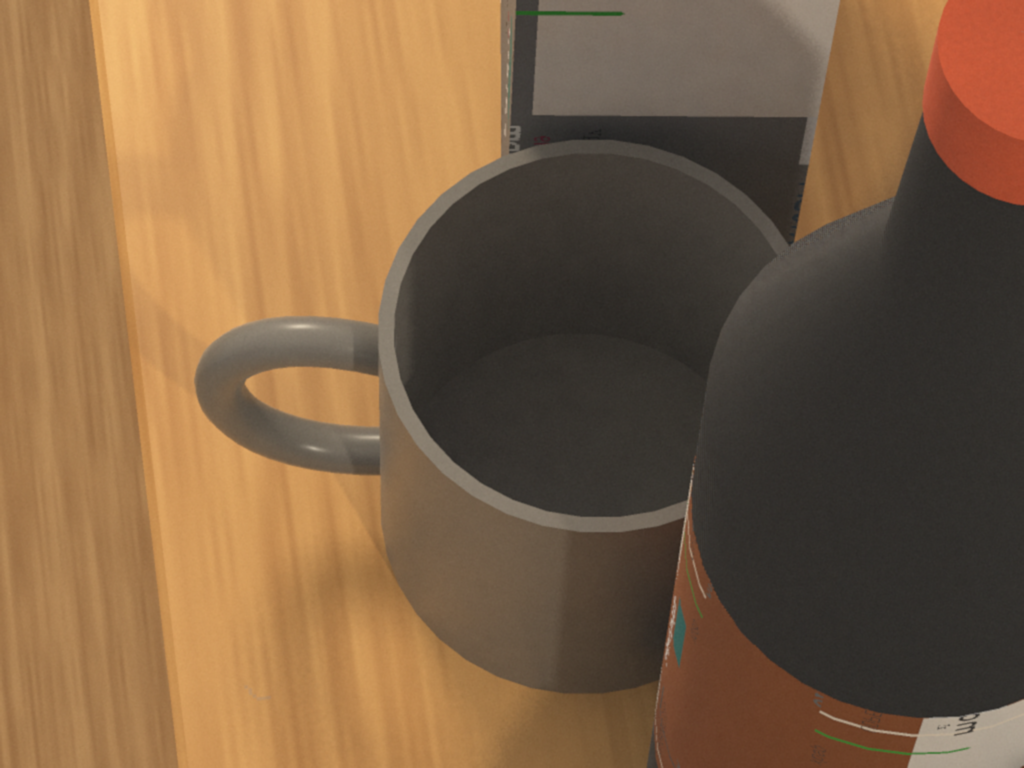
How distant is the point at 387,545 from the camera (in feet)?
2.67

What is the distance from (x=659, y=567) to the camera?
75.4 cm

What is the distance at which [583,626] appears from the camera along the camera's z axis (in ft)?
2.54

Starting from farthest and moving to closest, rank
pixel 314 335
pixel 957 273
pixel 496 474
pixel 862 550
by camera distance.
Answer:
pixel 496 474
pixel 314 335
pixel 862 550
pixel 957 273

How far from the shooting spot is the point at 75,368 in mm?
1529

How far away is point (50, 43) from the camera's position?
159.0cm

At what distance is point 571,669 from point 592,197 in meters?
0.10

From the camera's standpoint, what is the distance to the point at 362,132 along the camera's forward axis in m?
0.86

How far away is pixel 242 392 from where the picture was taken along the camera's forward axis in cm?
78.5

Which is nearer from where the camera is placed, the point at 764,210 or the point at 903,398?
the point at 903,398

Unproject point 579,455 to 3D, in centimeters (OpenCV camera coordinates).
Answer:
(1.4, 1.5, 82.7)

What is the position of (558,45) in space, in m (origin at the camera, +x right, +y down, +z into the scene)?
(0.009, -0.063, 0.746)

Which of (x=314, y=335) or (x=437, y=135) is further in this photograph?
(x=437, y=135)

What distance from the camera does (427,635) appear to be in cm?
81.3

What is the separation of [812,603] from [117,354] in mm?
933

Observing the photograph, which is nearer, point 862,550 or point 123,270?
point 862,550

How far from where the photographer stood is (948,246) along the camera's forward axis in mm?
555

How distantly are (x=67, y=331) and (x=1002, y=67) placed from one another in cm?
103.7

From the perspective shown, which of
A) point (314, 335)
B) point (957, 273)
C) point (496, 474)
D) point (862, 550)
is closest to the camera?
point (957, 273)

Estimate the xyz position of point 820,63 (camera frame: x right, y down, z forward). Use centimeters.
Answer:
(5.8, -6.1, 75.3)

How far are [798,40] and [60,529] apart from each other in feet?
2.61

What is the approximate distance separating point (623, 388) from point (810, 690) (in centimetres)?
19.1

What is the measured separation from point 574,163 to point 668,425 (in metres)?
0.08
